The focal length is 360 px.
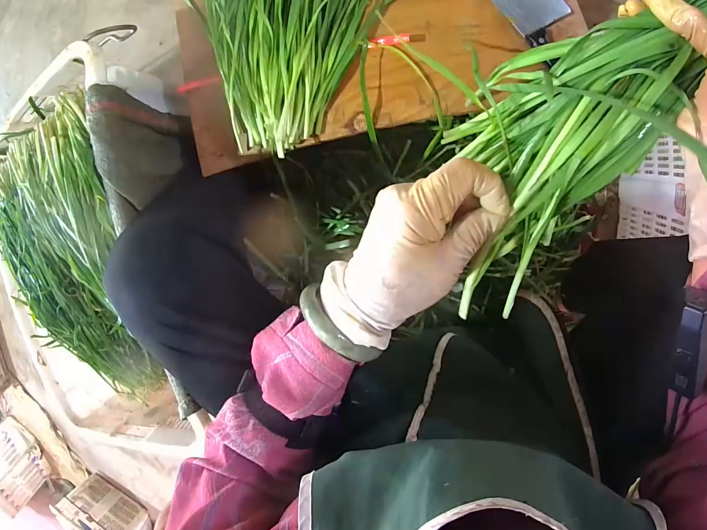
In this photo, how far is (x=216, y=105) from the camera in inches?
18.42

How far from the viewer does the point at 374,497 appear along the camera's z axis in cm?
16.7

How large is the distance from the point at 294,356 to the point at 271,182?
39.6 centimetres

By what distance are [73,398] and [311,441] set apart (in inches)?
29.73

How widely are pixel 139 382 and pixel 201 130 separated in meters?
0.559

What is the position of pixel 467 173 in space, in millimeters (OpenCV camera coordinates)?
(66, -53, 196)

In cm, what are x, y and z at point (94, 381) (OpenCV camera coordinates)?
(-61.2, 27.1, 65.7)

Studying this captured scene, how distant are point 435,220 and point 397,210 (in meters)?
0.022

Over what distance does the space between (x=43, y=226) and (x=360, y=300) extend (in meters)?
0.570

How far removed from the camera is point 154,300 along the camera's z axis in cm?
27.7

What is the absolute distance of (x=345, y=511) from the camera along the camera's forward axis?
16.3 cm

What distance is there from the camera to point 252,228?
0.567 m

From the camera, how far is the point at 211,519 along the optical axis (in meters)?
0.191

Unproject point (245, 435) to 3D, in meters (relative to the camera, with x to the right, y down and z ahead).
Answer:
(-0.080, 0.127, 0.237)

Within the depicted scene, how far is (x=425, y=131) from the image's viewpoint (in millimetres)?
503

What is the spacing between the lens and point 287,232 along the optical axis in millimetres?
590

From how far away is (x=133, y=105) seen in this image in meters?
0.410
